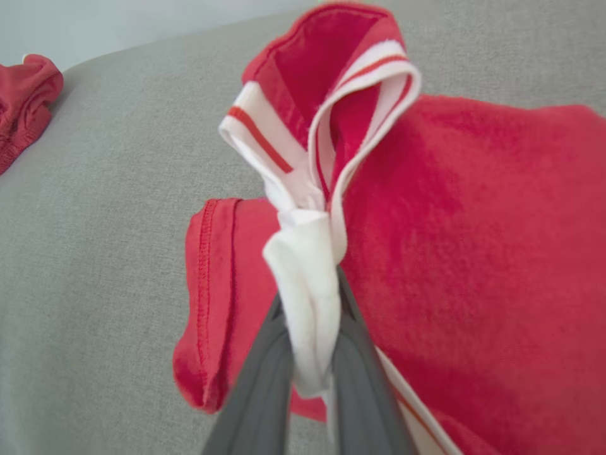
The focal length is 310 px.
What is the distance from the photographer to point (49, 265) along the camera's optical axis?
0.275 m

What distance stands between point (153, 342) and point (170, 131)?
0.180 metres

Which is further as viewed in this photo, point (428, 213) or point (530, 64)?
point (530, 64)

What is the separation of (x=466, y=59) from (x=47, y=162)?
43.3cm

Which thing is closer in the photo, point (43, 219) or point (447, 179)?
point (447, 179)

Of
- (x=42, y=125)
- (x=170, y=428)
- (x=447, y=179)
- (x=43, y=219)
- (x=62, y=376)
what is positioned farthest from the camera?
(x=42, y=125)

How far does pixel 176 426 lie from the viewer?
7.16 inches

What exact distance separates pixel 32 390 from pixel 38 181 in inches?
8.71

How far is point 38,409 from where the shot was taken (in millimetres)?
230

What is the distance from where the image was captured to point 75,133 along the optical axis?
36.1 cm

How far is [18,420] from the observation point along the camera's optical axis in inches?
9.30

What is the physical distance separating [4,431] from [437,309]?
0.333 m

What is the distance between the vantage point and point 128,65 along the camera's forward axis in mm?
403

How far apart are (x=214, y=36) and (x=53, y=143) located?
0.230m

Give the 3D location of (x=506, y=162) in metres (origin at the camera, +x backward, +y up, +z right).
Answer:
(-0.145, 0.032, 0.098)

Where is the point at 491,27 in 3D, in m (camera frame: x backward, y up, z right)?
(-0.217, 0.147, 0.138)

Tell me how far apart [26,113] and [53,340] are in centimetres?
29.1

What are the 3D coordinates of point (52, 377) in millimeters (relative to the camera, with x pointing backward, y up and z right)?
(-234, -112, -188)

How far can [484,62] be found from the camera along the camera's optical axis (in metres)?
0.201

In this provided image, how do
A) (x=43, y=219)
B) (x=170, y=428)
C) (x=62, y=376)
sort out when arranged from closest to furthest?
(x=170, y=428) < (x=62, y=376) < (x=43, y=219)

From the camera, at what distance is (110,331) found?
224 mm

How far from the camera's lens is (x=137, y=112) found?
32.4cm

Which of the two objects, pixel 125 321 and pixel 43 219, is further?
pixel 43 219
